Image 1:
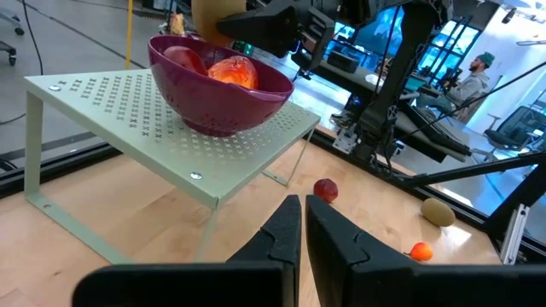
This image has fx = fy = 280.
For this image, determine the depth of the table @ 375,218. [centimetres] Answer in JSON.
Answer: {"value_cm": 56.5}
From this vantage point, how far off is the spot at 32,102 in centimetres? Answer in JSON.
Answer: {"value_cm": 27.3}
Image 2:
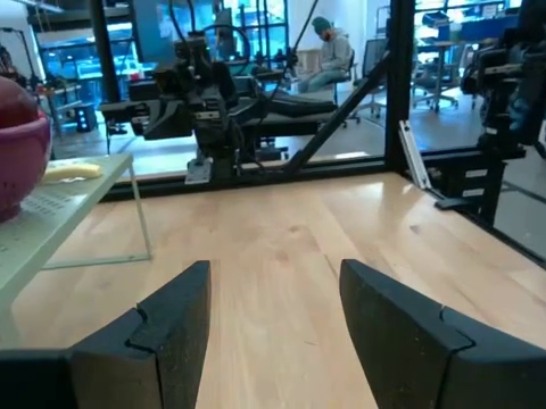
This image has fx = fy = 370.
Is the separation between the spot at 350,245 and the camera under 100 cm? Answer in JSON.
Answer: {"value": true}
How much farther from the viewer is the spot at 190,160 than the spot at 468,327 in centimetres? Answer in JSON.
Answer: {"value_cm": 79.5}
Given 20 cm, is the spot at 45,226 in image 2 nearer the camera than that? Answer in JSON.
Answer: {"value": false}
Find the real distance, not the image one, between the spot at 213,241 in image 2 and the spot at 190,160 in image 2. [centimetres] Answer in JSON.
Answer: {"value_cm": 36.7}
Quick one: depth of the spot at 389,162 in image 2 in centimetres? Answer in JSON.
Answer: {"value_cm": 80.4}
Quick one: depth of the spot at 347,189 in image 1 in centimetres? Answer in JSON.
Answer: {"value_cm": 62.5}
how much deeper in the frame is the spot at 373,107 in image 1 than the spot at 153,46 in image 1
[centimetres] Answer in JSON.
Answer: {"value_cm": 43.9}
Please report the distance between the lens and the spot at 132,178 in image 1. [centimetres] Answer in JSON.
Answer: {"value_cm": 41.4}
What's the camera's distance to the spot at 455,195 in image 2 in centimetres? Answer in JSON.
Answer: {"value_cm": 84.2}
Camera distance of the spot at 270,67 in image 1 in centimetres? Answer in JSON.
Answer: {"value_cm": 32.8}
